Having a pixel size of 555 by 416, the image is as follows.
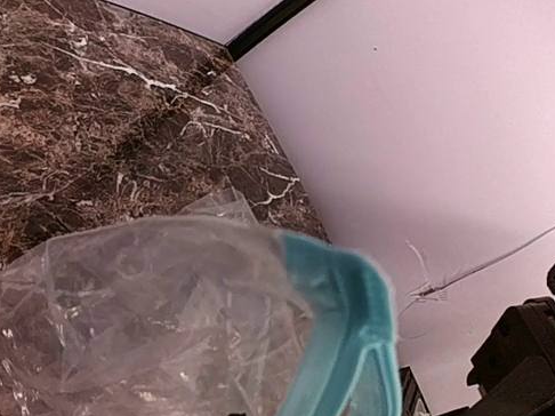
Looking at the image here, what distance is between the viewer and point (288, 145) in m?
0.754

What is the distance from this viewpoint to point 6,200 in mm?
228

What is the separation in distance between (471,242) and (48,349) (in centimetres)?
62.6

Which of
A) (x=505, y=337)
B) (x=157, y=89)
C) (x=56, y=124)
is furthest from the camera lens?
(x=157, y=89)

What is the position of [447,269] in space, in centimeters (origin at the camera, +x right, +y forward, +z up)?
(29.5, 63.3, -10.4)

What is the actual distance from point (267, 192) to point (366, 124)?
0.252 meters

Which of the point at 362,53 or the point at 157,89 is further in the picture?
the point at 362,53

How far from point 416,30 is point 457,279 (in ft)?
1.455

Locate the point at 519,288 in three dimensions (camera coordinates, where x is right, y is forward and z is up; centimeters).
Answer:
(41.5, 57.6, -13.4)

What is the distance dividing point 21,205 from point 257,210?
12.15 inches

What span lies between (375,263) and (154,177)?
0.455 metres

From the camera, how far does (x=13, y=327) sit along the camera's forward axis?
0.191 m

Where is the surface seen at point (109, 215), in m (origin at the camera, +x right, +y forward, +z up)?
(-0.138, 0.303, -0.006)

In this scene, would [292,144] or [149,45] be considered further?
[292,144]

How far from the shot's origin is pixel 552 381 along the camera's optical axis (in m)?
0.102

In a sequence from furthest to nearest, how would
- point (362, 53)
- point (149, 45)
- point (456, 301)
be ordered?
point (362, 53) > point (456, 301) > point (149, 45)

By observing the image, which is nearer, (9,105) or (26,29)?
(9,105)

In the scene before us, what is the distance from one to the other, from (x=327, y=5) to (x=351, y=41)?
0.313 feet

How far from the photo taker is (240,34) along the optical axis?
75.3cm

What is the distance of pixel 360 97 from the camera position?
684mm

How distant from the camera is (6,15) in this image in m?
0.291

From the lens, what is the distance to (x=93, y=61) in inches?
14.70

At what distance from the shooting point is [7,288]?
0.202 meters
